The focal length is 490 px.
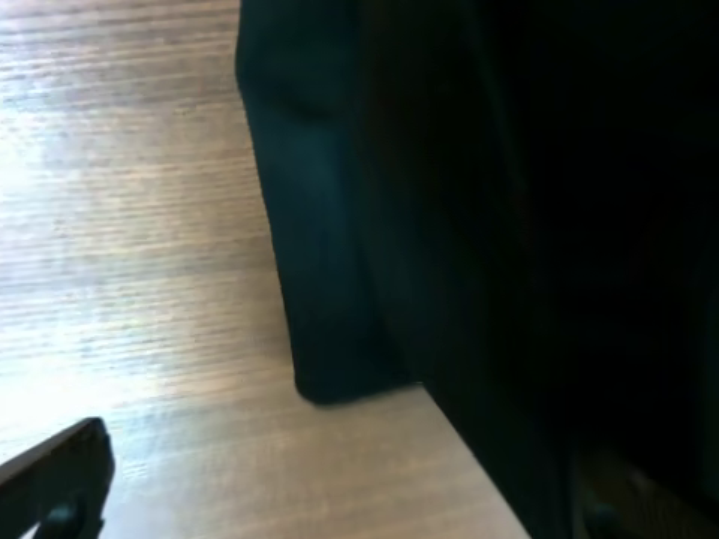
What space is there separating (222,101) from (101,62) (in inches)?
1.26

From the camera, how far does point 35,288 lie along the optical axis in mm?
140

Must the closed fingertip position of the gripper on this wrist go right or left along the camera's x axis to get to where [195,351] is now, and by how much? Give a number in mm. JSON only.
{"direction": "left", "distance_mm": 50}

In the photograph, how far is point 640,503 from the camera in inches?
2.84

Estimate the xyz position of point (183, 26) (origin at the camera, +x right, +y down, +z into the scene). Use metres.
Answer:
(-0.047, -0.064, 0.126)

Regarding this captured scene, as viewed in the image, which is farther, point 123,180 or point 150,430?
point 150,430

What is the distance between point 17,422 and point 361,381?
0.383 ft

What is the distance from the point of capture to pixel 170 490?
18.0 cm

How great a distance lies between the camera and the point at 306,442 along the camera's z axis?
0.188 metres

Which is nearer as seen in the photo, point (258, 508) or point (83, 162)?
point (83, 162)

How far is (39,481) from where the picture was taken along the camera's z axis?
71 mm

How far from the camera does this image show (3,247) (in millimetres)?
133

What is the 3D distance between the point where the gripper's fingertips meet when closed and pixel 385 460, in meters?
0.117

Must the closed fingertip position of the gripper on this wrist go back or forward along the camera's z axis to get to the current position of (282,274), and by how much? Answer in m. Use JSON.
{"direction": "forward", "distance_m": 0.063}

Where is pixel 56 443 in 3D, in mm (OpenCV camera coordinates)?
(-50, 29, 77)

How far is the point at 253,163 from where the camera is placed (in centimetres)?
14.4

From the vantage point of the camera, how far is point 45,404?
15.4 cm

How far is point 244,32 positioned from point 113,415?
0.130m

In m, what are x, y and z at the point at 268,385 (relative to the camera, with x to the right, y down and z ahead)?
(-0.033, 0.042, 0.174)

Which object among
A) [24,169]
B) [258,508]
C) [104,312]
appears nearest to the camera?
[24,169]

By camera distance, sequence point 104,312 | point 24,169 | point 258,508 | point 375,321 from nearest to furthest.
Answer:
point 24,169 → point 104,312 → point 375,321 → point 258,508

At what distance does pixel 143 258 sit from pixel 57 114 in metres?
0.045

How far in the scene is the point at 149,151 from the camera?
0.443ft

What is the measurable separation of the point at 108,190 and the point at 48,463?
3.34 inches

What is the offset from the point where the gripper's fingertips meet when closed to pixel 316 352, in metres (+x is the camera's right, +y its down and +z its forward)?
(-0.010, -0.005, 0.077)

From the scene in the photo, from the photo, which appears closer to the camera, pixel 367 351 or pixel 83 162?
pixel 83 162

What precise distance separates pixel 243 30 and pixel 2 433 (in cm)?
14.9
